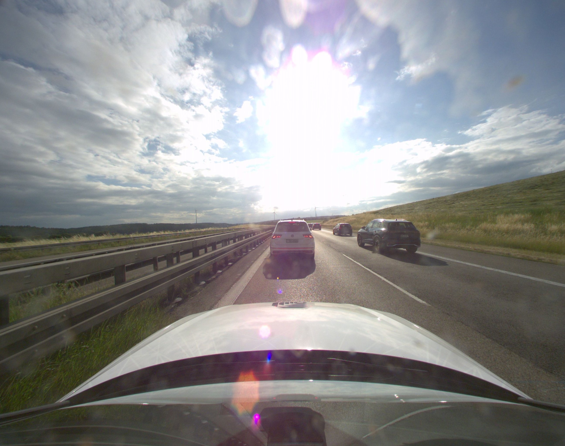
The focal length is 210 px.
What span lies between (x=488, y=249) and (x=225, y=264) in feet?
41.5

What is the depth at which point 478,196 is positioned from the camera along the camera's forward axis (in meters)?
51.5

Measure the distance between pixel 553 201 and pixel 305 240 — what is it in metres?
37.2

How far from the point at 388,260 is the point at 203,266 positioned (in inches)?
261

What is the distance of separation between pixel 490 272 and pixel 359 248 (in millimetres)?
5947

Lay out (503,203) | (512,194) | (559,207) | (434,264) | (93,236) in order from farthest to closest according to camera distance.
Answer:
(512,194) → (503,203) → (559,207) → (93,236) → (434,264)

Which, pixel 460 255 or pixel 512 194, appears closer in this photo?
pixel 460 255

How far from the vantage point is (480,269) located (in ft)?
21.6

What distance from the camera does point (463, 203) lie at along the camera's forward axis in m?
45.3

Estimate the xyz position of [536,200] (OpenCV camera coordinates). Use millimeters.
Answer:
(35096, -3014, 29698)

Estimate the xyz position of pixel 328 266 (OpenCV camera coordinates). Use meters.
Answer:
(1.50, 1.56, 7.53)

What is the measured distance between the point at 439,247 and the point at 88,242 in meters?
25.3

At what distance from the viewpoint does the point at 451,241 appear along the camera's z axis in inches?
606

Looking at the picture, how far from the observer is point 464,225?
24100 millimetres

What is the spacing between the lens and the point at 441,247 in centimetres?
1223

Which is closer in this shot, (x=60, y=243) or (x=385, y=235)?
(x=385, y=235)

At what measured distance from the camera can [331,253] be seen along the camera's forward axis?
10175 mm

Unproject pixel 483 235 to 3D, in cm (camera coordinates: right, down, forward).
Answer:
(1361, 92, 1464)

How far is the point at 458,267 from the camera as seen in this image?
6898mm

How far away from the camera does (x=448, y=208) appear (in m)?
44.2

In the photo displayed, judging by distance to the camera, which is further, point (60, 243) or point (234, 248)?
point (60, 243)

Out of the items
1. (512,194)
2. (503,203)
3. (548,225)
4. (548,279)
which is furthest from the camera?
(512,194)

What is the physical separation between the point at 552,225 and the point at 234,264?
20.6m
